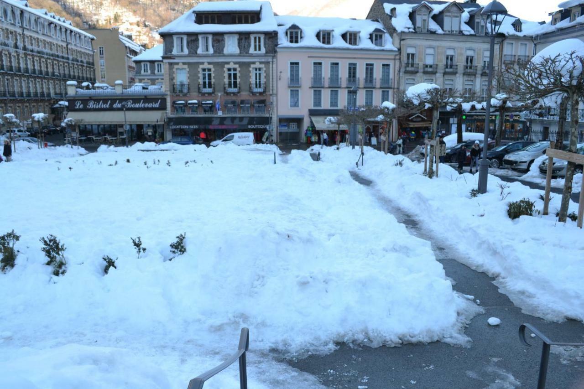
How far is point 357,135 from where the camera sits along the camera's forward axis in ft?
155

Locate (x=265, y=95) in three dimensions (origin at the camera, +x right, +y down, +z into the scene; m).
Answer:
(-2.50, -9.48, 44.84)

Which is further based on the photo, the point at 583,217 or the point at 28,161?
the point at 28,161

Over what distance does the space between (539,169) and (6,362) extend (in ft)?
68.5

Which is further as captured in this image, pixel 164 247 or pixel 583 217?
pixel 583 217

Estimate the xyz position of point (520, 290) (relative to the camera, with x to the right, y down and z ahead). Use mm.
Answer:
(3716, 1556, 7645)

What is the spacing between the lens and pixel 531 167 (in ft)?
68.3

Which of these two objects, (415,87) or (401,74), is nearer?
(415,87)

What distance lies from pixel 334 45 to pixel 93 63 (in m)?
47.7

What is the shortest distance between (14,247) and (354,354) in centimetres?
579

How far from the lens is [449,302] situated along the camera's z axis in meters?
6.61

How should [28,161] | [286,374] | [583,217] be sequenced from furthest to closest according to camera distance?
[28,161]
[583,217]
[286,374]

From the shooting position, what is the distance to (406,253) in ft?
27.6

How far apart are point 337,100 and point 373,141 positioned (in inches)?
280

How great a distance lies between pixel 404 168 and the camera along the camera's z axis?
748 inches

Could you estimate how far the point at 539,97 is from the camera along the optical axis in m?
10.2

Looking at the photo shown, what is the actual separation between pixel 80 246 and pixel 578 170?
18505 millimetres

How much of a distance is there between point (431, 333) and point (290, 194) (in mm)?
7602

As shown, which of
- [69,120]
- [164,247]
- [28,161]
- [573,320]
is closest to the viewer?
[573,320]

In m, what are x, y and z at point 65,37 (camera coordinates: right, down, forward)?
(-31.83, -22.07, 66.00)

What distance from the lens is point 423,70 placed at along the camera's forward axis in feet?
150

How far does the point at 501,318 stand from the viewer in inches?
268

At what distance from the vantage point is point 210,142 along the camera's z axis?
41938 millimetres
